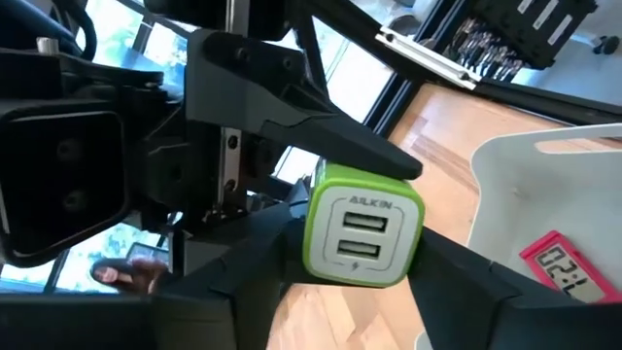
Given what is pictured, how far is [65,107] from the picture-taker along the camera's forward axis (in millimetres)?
101

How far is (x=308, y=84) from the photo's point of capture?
0.14 metres

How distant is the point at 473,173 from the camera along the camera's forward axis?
27.3 cm

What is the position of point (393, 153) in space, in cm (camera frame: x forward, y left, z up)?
(9.8, -2.5, 0.8)

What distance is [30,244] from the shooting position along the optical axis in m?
0.10

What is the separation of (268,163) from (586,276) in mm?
241

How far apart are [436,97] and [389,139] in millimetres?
100

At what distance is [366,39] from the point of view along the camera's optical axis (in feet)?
1.48

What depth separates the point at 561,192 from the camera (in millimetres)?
268

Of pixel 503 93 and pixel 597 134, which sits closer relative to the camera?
pixel 597 134

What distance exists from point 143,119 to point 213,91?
0.04 m

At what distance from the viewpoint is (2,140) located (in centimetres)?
8.7

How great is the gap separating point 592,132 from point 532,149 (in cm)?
4.6

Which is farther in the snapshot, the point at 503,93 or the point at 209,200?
the point at 503,93

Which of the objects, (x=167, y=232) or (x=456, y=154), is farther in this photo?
(x=456, y=154)

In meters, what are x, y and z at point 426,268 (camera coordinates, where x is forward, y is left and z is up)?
(0.086, -0.031, -0.025)

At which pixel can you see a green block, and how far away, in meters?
(362, 236), 0.088 meters

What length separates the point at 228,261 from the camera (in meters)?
0.07
